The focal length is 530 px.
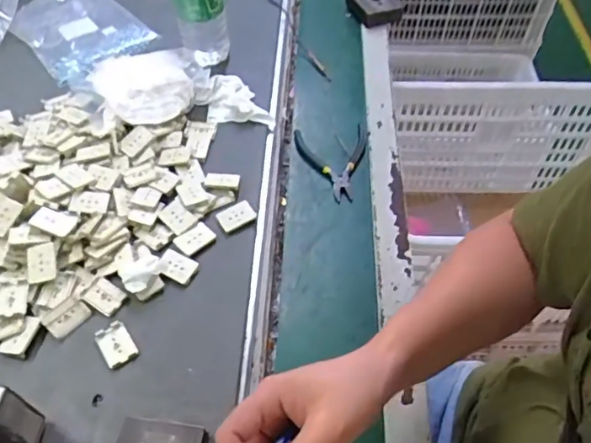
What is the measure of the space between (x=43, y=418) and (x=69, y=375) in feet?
0.143

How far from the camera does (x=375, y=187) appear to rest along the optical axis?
25.32 inches

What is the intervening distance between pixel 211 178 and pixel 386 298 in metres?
0.228

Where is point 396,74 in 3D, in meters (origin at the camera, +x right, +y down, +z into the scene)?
(0.331, -0.479, 1.729)

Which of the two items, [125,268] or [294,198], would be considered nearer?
[125,268]

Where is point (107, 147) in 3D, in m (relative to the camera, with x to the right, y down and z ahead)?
(-0.211, -0.083, 0.596)

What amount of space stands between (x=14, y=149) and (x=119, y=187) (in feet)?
0.452

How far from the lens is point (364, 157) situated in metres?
0.671

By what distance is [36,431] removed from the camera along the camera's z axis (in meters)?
0.422

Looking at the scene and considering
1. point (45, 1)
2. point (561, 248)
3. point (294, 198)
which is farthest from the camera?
point (45, 1)

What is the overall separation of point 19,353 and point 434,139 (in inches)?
34.22

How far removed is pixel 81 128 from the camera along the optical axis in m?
0.615

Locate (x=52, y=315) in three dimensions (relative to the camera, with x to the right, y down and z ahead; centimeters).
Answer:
(-22.3, 8.6, 48.7)

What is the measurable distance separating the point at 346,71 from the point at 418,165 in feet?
1.276

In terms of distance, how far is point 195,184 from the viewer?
578 millimetres

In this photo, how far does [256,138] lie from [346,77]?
0.228 m

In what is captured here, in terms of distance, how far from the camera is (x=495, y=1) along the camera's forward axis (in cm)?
161.7

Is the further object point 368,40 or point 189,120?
point 368,40

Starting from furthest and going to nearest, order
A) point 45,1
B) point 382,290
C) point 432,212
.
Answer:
point 432,212 > point 45,1 > point 382,290

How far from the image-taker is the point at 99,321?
0.491 meters

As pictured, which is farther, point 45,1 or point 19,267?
point 45,1

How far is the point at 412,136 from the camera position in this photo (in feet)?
3.550

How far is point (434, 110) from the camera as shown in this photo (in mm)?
1016
